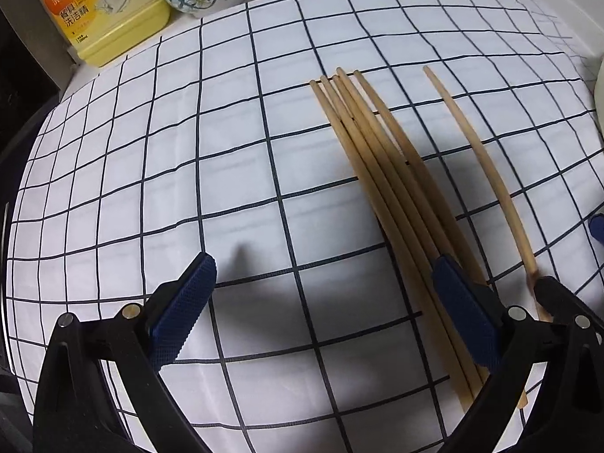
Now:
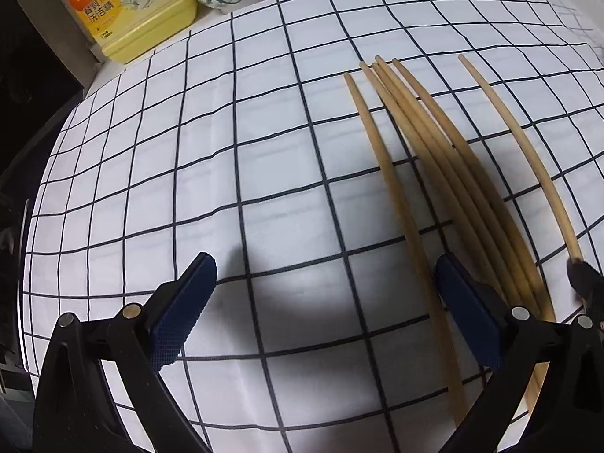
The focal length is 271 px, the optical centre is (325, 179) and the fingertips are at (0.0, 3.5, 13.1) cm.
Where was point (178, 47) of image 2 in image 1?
[148, 53]
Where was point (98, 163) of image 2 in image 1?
[72, 170]
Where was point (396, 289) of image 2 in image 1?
[343, 302]
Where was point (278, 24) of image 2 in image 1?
[245, 32]
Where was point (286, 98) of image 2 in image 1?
[247, 111]
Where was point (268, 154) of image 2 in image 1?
[228, 168]
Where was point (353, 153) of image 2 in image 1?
[308, 169]
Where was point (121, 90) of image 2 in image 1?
[94, 96]
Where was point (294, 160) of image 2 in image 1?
[252, 174]
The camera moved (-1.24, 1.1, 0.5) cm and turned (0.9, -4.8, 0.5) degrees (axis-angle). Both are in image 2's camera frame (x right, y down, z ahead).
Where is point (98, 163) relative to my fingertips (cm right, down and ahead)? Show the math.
Same point in image 1: (72, 170)
Lens distortion: too large to triangulate
Estimated depth: about 17.7 cm
Right of the camera: about -20.1 cm
Down from the camera: about -1.5 cm
From the fingertips = (right, down, depth) - fingertips = (-20.1, -1.5, 17.7) - (0.0, 3.5, 13.1) = (-20.1, -5.0, 4.6) cm
Between the fingers? no
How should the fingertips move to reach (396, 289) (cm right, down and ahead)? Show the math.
Same point in image 1: (343, 302)
Lens distortion: too large to triangulate
Estimated depth: about 11.0 cm
Right of the camera: about 3.1 cm
Down from the camera: about 4.9 cm
From the fingertips = (right, down, depth) - fingertips = (3.1, 4.9, 11.0) - (0.0, 3.5, 13.1) = (3.1, 1.4, -2.1) cm
Between the fingers? maybe
